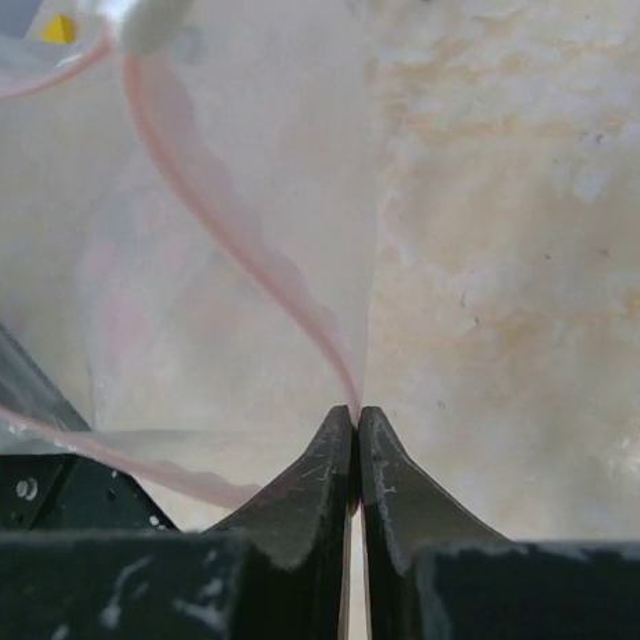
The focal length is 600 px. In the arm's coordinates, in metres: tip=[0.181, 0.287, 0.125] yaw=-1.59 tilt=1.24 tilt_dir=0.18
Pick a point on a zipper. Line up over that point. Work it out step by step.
Zipper: at (238, 250)
Spot straight below the gripper: (501, 462)
Offset right in the image ≈ -0.146 m
Offset up in the image ≈ 0.128 m
Image right, in the arm's axes = (cos(yaw), sin(yaw)) = (cos(-1.59), sin(-1.59)) = (-0.019, -1.000)
Image up, in the arm's axes = (-sin(yaw), cos(yaw)) = (1.000, -0.019)
Move = offset right × image right + offset up × image up = -0.146 × (-0.019, -1.000) + 0.128 × (1.000, -0.019) = (0.131, 0.144) m
New position = tip + move = (0.181, 0.287) + (0.131, 0.144) = (0.312, 0.431) m
Length of the move = √(0.131² + 0.144²) = 0.195 m
Lined up already (within 0.02 m)? 0.195 ≥ 0.02, so no
